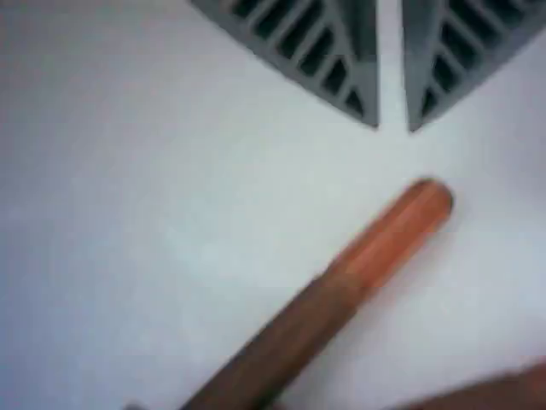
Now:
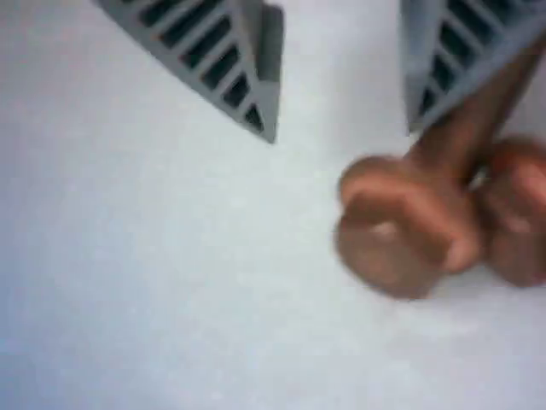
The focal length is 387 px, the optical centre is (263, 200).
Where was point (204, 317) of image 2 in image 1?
[235, 228]
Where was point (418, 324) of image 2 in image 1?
[431, 287]
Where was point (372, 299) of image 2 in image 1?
hidden
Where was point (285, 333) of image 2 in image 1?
[305, 264]
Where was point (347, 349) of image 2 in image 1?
hidden
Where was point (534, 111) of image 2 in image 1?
out of view
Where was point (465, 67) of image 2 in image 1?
on the gripper
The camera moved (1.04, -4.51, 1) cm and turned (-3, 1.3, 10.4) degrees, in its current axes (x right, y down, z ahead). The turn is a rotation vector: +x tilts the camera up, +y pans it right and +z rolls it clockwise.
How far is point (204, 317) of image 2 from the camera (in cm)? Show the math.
In image 1: (235, 228)
Lens distortion: small
Corrected for the turn = (235, 228) rotated by (3, -1.3, -10.4) degrees = (230, 213)
Disparity in y = 213 - 317 = -104 px
Pixels from centre = 213 - 200 = 13 px
Depth = (focal length × move down - pixels from centre × move ahead) / disparity = (387 × (-4.51) - 13 × 1) / (-104) = (-1745.37 - 13) / (-104) = -1758.37 / (-104) = 16.9 cm
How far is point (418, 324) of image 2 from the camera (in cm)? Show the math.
In image 1: (431, 287)
Lens distortion: small
Corrected for the turn = (431, 287) rotated by (3, -1.3, -10.4) degrees = (430, 235)
Disparity in y = 235 - 324 = -89 px
Pixels from centre = 235 - 200 = 35 px
Depth = (focal length × move down - pixels from centre × move ahead) / disparity = (387 × (-4.51) - 35 × 1) / (-89) = (-1745.37 - 35) / (-89) = -1780.37 / (-89) = 20.0 cm
